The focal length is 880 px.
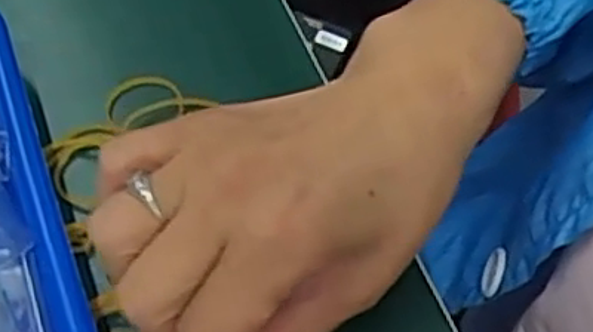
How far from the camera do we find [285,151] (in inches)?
10.49

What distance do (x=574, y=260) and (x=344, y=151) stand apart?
82 millimetres

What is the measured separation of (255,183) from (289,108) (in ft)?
0.140

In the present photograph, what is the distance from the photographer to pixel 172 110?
37.0 centimetres

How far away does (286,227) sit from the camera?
0.249 meters

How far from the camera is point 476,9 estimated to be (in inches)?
12.07

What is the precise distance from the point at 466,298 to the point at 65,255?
162 mm

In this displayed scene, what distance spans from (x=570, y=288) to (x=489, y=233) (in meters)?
0.087

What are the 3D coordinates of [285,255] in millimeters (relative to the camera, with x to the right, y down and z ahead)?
(-3, 25, 250)

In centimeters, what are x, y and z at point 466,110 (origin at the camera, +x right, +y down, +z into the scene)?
(5.5, -1.8, 28.7)

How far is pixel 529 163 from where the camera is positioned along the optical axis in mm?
368

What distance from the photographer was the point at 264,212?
0.249 m

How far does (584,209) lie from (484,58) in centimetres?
6.1

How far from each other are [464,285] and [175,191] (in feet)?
0.511

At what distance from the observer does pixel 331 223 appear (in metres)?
0.258

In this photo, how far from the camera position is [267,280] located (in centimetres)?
25.2

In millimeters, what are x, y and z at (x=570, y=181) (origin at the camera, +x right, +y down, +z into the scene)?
(87, 5, 281)

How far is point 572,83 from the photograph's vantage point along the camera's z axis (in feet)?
1.215
